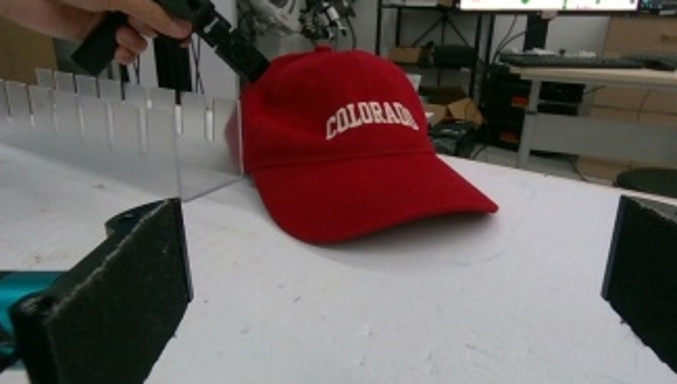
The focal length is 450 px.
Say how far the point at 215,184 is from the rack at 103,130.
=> Roughly 9.8cm
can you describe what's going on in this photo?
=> a red baseball cap sits on a white table next to a clear slotted panel, while a hand holds a black tool up against it. two black gripper jaws stick in from the sides. behind the table there's a cluttered room with shelving, a desk and part of a screen.
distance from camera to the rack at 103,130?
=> Roughly 36.0cm
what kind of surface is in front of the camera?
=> it's a flat white tabletop with a few small marks on it.
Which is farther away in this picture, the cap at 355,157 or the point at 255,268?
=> The cap at 355,157
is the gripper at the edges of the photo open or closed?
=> it's open, with its two black jaws spread wide apart.
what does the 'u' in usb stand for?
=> universal
